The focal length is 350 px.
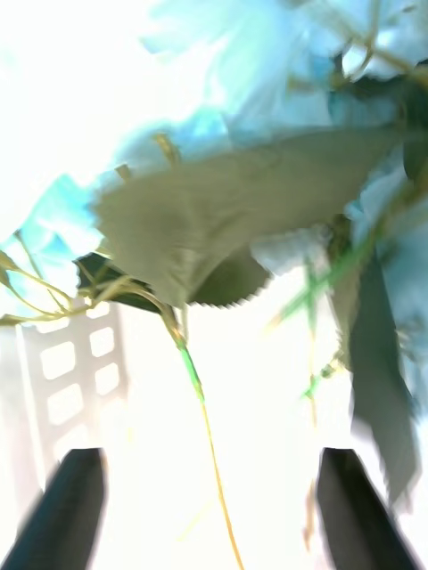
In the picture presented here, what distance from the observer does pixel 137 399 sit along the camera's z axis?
0.828 ft

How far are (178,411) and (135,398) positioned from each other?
0.034m

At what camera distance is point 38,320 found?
0.188 metres

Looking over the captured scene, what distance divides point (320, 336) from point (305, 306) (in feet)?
0.068

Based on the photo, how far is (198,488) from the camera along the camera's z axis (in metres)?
0.248

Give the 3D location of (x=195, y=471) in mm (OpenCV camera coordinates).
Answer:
(-12, 133, 247)

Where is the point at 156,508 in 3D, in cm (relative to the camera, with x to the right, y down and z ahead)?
(-4.1, 16.6, 25.6)

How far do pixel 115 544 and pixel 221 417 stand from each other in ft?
0.351

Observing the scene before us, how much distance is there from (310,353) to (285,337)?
0.72 inches

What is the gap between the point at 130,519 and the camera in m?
0.244

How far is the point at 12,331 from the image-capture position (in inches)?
6.62

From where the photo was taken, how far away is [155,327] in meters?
0.245

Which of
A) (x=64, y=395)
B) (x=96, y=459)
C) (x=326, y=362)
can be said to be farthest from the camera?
(x=326, y=362)

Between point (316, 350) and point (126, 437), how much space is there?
146mm

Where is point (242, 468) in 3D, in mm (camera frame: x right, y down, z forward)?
(21, 126, 239)

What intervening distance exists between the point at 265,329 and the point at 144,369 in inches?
3.58

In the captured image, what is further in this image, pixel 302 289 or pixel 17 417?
pixel 302 289

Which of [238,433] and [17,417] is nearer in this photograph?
[17,417]

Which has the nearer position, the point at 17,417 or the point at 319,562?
the point at 17,417

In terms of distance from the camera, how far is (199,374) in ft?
0.789

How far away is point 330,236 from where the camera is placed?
198 mm

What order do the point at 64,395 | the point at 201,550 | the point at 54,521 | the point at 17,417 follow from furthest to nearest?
the point at 201,550 → the point at 64,395 → the point at 17,417 → the point at 54,521

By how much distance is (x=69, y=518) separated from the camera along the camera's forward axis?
0.089 metres
